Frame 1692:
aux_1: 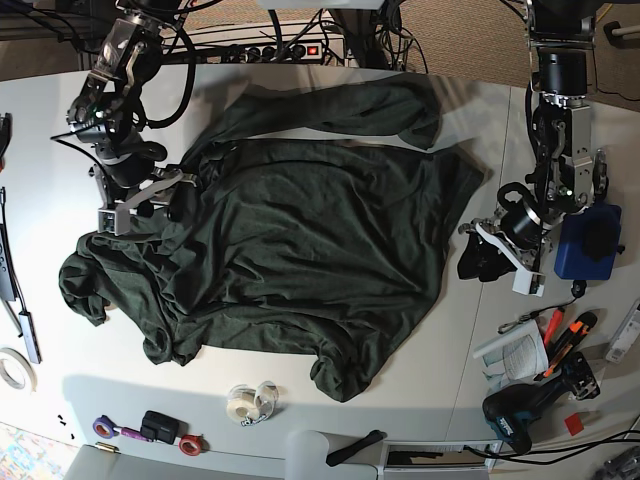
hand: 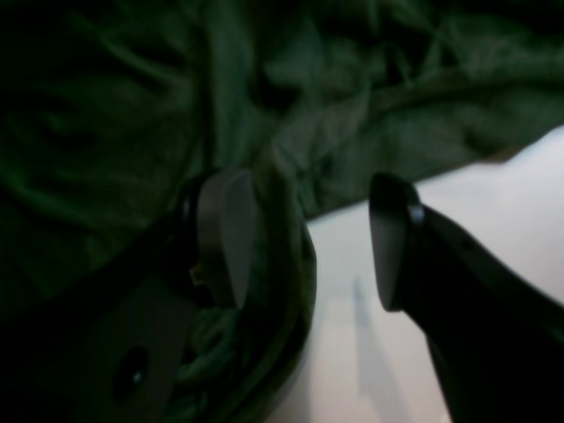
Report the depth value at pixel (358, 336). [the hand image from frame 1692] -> 16.1 cm
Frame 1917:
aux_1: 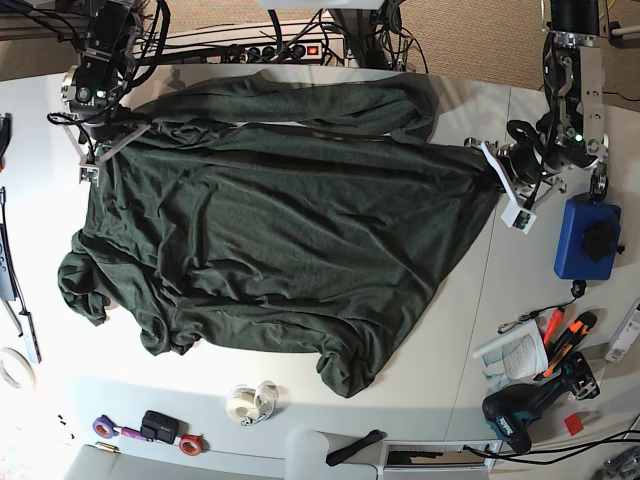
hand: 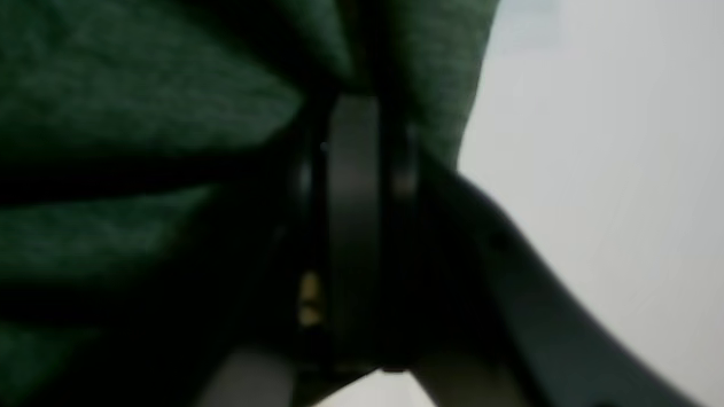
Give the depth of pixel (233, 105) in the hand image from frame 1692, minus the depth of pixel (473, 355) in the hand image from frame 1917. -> 10.5 cm
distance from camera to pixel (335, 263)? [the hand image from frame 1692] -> 16.9 cm
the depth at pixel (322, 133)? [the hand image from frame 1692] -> 16.9 cm
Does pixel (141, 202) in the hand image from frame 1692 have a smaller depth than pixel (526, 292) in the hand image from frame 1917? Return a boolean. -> false
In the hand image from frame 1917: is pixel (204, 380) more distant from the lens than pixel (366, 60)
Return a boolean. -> false
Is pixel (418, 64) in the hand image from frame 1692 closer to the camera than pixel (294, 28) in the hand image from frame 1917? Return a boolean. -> false
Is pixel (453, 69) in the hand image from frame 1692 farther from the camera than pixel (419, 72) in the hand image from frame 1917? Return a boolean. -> true
